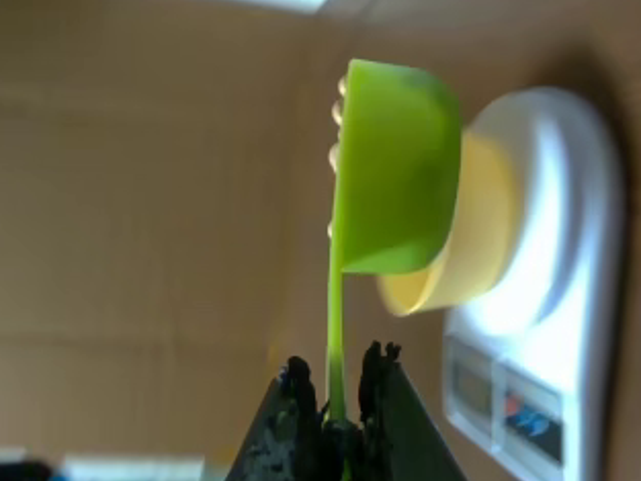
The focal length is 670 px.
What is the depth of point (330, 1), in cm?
106.1
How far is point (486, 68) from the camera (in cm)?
50.4
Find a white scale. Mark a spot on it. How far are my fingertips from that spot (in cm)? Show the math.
Where the fingertips would meet: at (320, 430), depth ≈ 9.5 cm
White scale: at (525, 371), depth ≈ 36.9 cm
Ahead = object depth − fingertip depth = 36.9 − 9.5 = 27.4 cm
Right of the fingertips ≈ 11.3 cm
Down from the fingertips ≈ 6.8 cm
Total distance = √(ahead² + right² + down²) = √(27.4² + 11.3² + 6.8²) = 30.4 cm
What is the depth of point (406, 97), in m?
0.127
